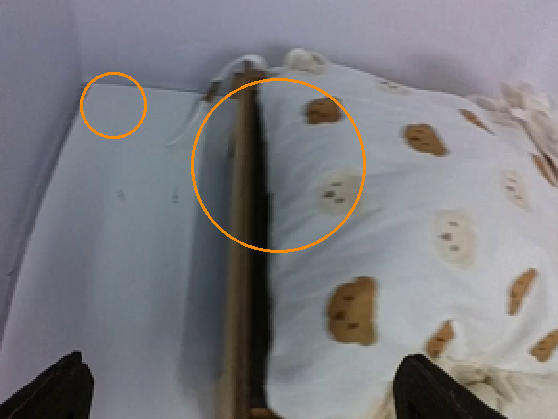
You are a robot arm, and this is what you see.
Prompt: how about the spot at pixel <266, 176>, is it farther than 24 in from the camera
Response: No.

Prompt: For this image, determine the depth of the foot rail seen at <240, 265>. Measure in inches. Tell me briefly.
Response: 10.3 in from the camera.

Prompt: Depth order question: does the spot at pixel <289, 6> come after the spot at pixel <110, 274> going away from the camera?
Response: Yes.

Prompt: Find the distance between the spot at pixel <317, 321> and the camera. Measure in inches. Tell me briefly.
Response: Close to 7.8 in.

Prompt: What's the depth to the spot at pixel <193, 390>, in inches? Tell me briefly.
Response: Depth: 11.7 in.

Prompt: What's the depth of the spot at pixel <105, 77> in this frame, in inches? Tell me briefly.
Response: Maybe 19.2 in.

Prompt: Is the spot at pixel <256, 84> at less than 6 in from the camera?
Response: No.

